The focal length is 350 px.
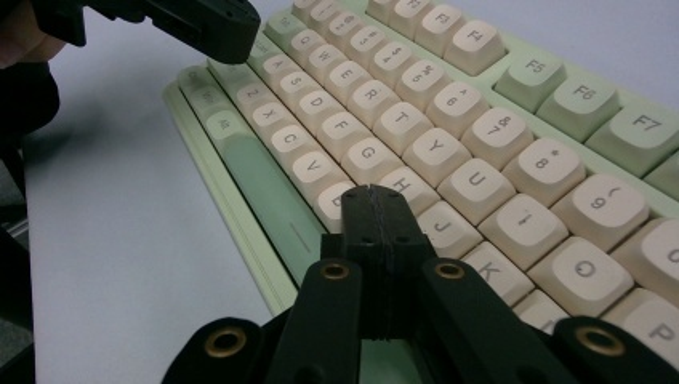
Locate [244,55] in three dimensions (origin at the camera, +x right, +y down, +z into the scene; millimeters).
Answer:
(-40, -59, 147)

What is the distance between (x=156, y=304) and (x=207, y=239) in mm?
33

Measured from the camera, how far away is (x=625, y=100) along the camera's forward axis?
0.107 meters

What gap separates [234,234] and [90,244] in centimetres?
9.2

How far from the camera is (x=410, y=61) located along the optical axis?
0.144 meters

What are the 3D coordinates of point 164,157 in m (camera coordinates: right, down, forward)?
(-0.097, -0.020, 0.194)

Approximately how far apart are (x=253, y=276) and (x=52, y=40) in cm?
15.8

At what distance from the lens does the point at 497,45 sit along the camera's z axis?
0.450 feet

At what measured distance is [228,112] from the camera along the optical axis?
6.27 inches

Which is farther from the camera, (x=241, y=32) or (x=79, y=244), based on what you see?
(x=79, y=244)

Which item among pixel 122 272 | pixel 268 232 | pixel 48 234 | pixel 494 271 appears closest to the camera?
pixel 494 271

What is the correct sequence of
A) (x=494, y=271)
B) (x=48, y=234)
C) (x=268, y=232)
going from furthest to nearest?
(x=48, y=234) > (x=268, y=232) > (x=494, y=271)

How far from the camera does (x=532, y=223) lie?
0.099 meters

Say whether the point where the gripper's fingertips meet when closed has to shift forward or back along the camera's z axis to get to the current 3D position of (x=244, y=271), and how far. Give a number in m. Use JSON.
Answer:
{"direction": "forward", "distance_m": 0.032}

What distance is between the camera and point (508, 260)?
0.321 feet

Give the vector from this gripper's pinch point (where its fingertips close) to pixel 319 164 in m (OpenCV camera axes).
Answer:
(-0.016, -0.019, 0.017)

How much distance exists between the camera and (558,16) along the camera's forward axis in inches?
7.56

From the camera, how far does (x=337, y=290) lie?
0.209ft

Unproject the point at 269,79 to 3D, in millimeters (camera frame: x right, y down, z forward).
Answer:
(-33, -55, 167)

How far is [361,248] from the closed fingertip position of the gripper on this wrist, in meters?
0.038

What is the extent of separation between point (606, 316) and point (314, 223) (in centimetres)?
8.3

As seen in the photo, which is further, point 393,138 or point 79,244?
point 79,244

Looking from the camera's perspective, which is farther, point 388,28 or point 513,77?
point 388,28

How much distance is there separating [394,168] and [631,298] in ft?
0.237

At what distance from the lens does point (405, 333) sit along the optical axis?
77 millimetres

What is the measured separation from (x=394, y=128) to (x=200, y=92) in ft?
0.339

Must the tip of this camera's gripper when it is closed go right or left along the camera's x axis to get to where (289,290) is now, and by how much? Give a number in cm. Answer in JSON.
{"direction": "left", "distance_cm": 2.5}
